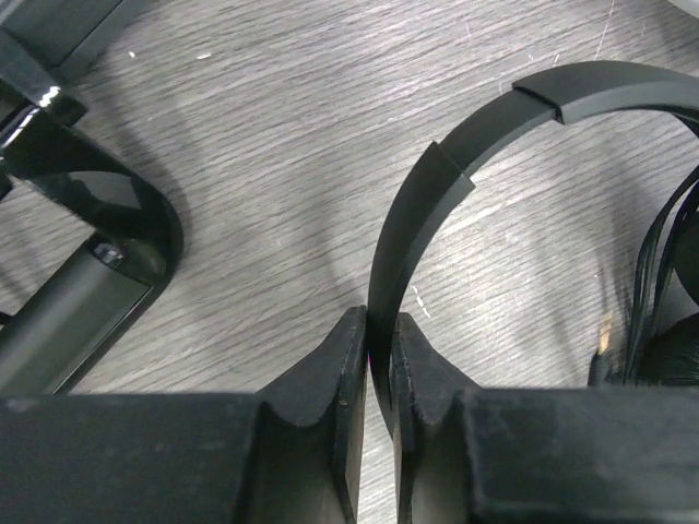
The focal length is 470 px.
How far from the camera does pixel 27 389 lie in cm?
14.4

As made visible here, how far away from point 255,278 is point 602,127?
145mm

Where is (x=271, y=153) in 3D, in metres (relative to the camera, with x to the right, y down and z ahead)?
(-0.026, -0.037, 0.163)

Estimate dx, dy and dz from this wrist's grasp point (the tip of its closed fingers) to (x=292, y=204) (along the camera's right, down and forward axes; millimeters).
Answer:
(-28, -39, 18)

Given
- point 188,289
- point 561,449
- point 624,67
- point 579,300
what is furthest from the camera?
point 579,300

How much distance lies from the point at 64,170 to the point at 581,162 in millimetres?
172

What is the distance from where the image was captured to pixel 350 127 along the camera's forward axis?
6.51 inches

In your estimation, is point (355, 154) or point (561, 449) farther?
point (355, 154)

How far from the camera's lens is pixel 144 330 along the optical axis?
166 mm

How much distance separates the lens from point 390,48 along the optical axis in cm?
16.3

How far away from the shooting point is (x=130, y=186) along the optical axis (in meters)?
0.132

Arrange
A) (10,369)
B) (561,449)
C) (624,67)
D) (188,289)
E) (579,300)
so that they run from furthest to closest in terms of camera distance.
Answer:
(579,300) → (188,289) → (10,369) → (624,67) → (561,449)

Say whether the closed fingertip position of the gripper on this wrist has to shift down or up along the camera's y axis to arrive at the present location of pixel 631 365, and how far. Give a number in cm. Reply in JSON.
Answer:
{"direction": "down", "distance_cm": 2.3}

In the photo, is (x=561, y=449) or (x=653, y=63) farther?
(x=653, y=63)

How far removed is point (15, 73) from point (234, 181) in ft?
0.217

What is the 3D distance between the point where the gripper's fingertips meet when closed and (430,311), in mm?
37

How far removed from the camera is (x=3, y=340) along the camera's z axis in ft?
0.459

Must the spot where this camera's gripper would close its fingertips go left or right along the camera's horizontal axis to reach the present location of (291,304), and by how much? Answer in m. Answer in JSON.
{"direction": "left", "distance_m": 0.029}

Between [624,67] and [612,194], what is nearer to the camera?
[624,67]

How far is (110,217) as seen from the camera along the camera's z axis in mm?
132

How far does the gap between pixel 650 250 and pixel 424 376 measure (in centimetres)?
13.1

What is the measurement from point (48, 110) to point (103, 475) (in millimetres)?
108

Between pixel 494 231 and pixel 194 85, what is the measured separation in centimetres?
11.7

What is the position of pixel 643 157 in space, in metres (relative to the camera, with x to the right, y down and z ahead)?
(0.119, -0.042, 0.182)

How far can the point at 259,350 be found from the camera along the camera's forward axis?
0.172m

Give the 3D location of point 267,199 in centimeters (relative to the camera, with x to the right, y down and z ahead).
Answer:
(-2.8, -2.2, 16.5)

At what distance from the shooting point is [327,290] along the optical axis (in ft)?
0.565
